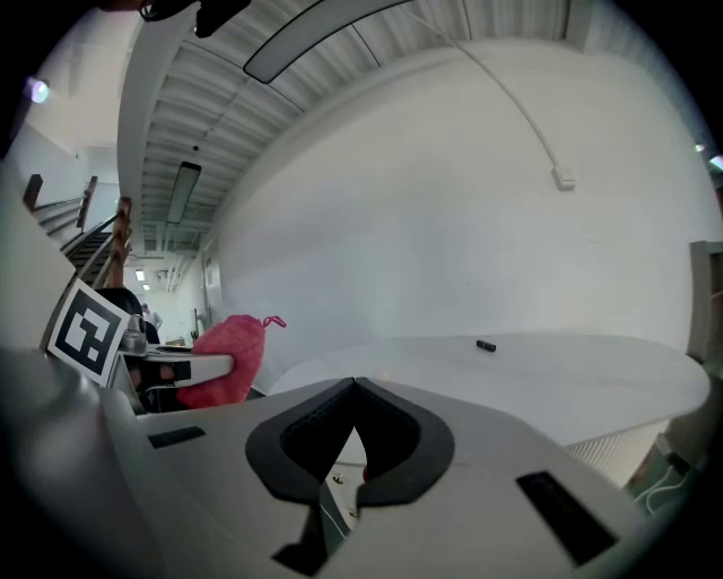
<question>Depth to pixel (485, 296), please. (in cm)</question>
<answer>55.4 cm</answer>
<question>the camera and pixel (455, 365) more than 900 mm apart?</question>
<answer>Nope</answer>
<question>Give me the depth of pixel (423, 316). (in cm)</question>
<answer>67.2 cm</answer>
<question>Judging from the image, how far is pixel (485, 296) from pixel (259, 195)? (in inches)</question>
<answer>66.9 in</answer>
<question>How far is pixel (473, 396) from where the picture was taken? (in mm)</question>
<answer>279 mm</answer>
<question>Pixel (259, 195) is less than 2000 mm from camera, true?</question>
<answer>Yep</answer>
